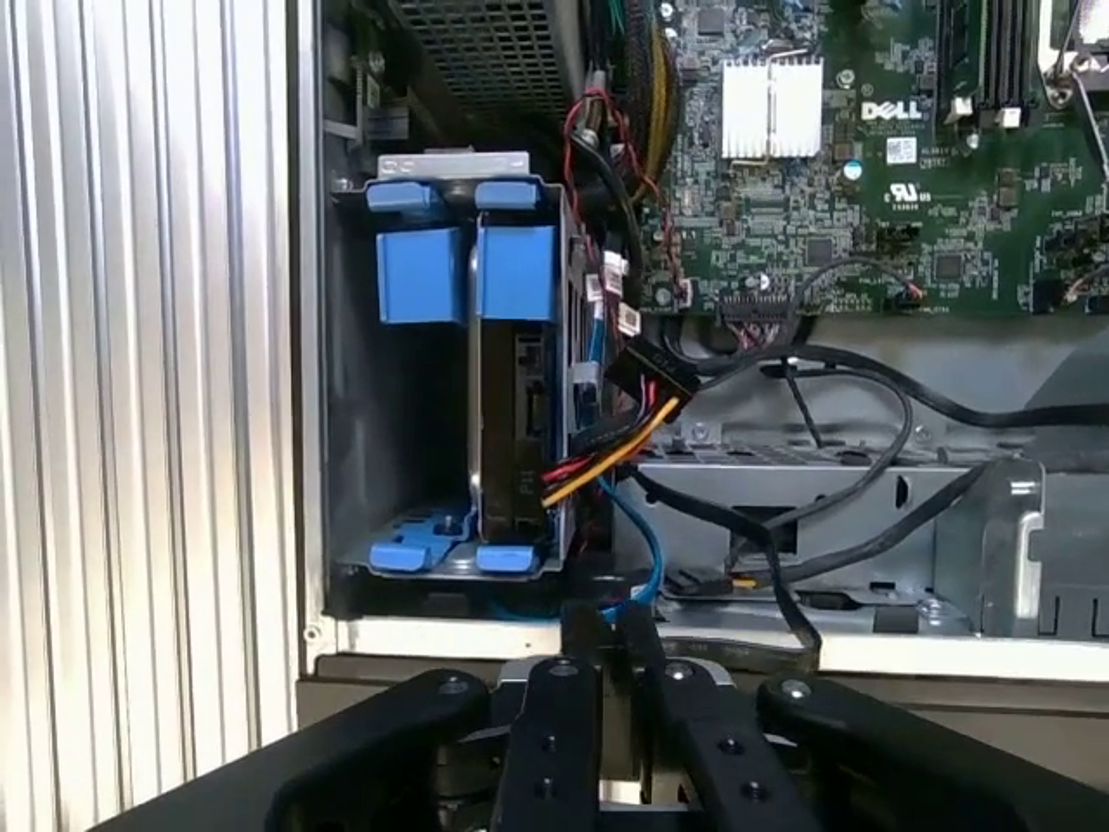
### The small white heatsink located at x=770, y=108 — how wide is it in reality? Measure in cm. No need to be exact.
Roughly 5 centimeters.

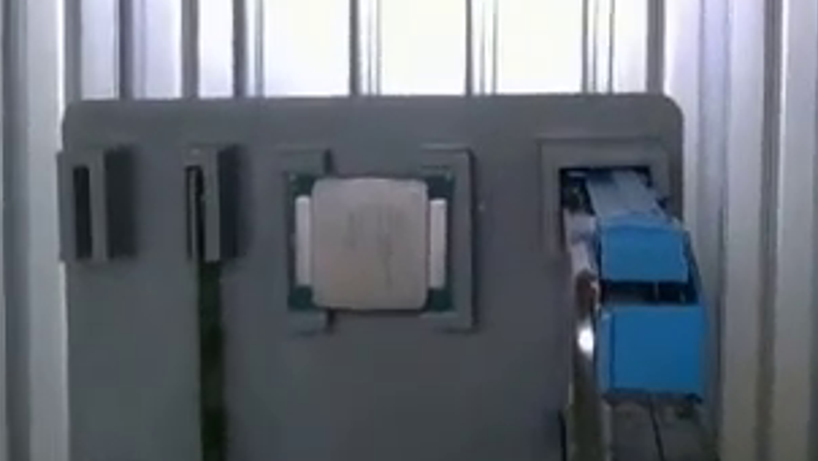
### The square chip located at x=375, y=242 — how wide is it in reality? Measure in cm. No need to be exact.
Roughly 5 centimeters.

